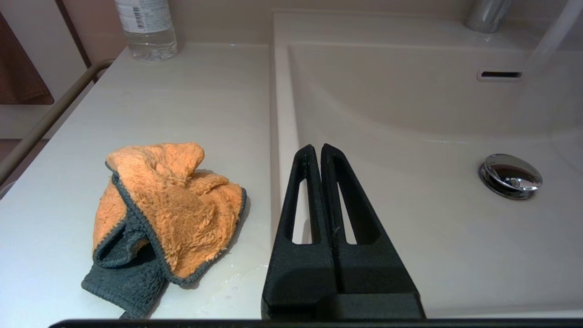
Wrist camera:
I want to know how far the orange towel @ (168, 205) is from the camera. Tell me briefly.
The orange towel @ (168, 205) is at a depth of 0.175 m.
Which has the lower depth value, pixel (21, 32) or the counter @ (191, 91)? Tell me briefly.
Of the counter @ (191, 91) and pixel (21, 32), the one nearer the lens is the counter @ (191, 91).
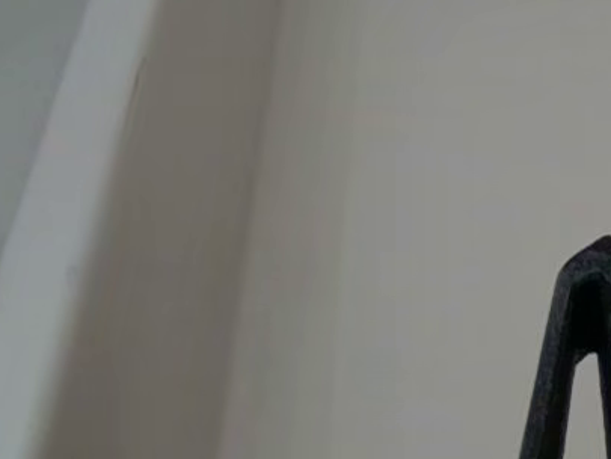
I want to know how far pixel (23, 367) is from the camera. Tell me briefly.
Pixel (23, 367) is at a depth of 0.181 m.
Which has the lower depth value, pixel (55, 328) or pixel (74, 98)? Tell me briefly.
Of pixel (74, 98) and pixel (55, 328), the one nearer the lens is pixel (55, 328).
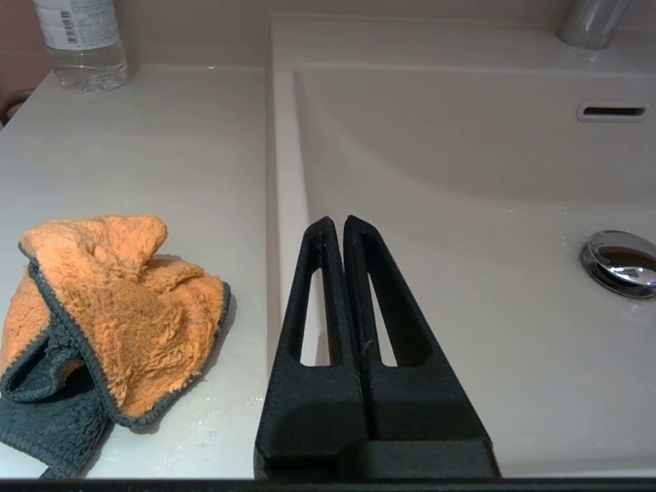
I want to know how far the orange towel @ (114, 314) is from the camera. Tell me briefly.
The orange towel @ (114, 314) is at a depth of 0.169 m.
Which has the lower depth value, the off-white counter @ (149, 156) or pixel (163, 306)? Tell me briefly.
Of pixel (163, 306) and the off-white counter @ (149, 156), the one nearer the lens is pixel (163, 306).
